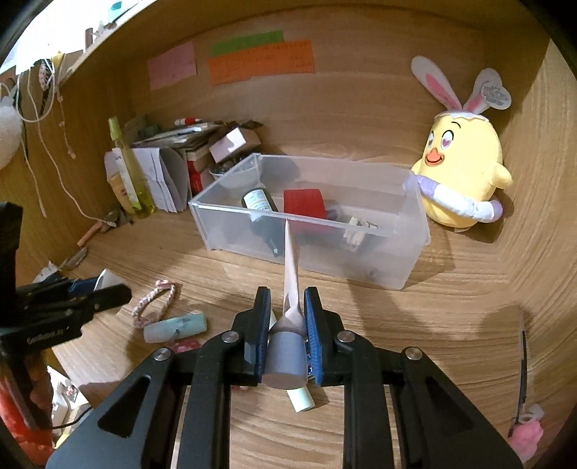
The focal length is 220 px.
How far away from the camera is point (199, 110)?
15.81 inches

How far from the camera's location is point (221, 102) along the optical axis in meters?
0.381

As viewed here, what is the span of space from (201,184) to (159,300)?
23.8 centimetres

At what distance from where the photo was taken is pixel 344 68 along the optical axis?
284 millimetres

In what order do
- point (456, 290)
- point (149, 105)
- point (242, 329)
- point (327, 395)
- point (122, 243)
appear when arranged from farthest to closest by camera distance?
1. point (149, 105)
2. point (122, 243)
3. point (456, 290)
4. point (327, 395)
5. point (242, 329)

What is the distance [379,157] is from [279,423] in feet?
1.384

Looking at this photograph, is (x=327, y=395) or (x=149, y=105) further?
(x=149, y=105)

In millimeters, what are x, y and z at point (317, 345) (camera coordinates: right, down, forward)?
(12, 39, 74)

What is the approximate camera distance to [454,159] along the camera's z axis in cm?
20.9

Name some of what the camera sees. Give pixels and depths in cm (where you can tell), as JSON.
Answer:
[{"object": "wooden table", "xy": [451, 325], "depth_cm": 16.8}, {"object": "dark bottle", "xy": [261, 206]}]

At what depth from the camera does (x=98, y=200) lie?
0.389 meters

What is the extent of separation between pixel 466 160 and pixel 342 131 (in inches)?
8.98

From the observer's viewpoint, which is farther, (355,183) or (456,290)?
(355,183)

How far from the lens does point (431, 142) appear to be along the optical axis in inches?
9.94

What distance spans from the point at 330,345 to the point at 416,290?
0.190 m

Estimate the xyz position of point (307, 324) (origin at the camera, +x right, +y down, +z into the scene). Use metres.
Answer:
(0.010, 0.038, 0.095)

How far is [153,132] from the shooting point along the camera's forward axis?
427 millimetres

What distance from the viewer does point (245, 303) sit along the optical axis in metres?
0.226
